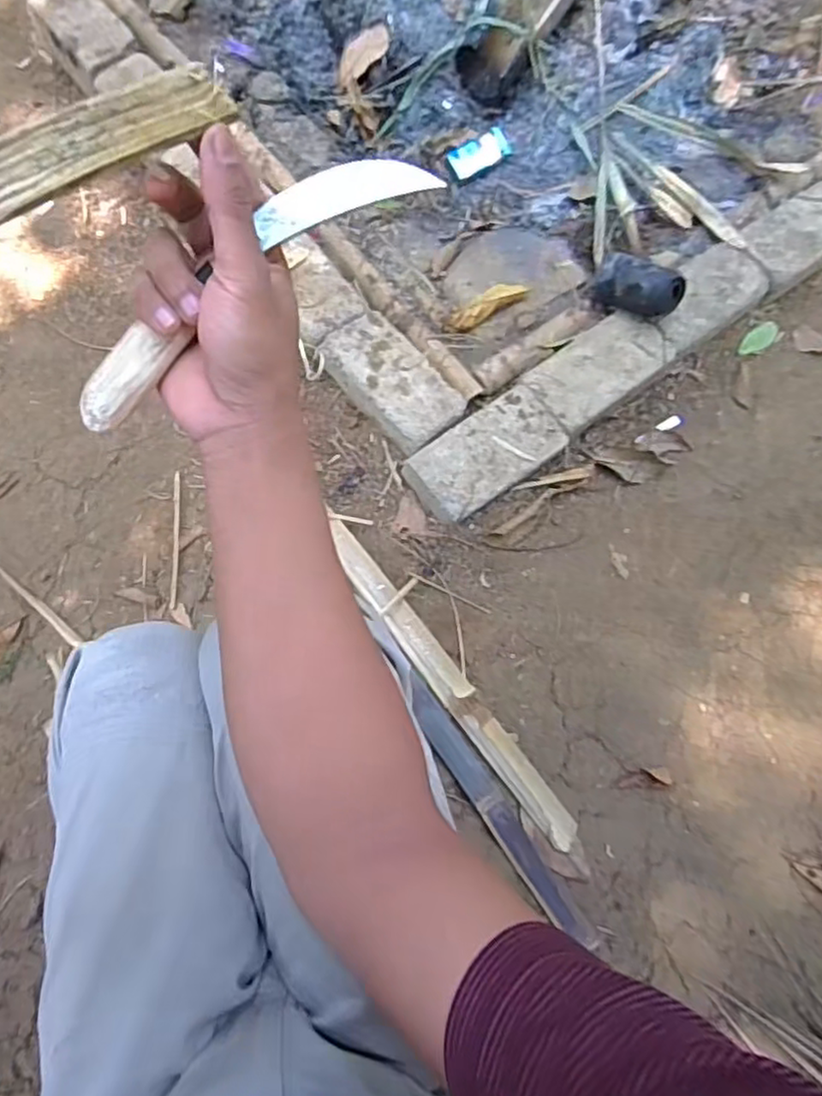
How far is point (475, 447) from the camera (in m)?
0.883
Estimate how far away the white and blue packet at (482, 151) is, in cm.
115.8
